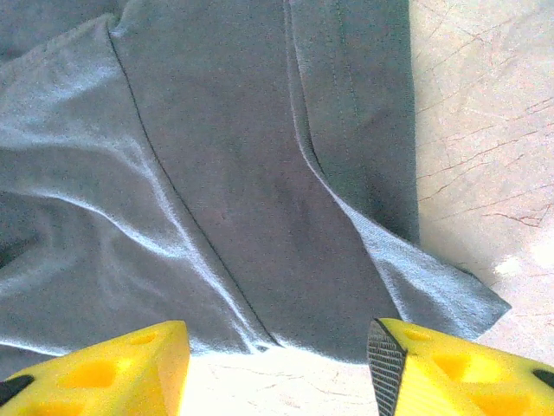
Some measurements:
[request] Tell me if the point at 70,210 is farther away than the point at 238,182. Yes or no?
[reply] yes
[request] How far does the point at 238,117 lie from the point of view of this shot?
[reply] The camera is 17.1 cm from the point at 238,117.
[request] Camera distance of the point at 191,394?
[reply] It's 25.1 cm away.
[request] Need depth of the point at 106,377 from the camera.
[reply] The camera is 7.1 cm from the point at 106,377.
